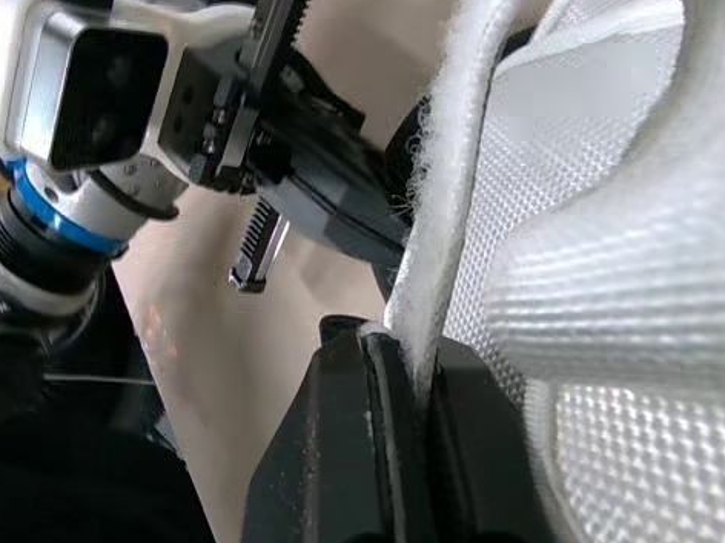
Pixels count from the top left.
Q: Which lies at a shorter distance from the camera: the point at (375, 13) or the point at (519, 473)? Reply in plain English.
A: The point at (519, 473), it seems.
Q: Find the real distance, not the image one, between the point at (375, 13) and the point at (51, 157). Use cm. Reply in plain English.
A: It comes to 16.4 cm.
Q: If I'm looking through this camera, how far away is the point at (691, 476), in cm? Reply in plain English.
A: Close to 6.7 cm.
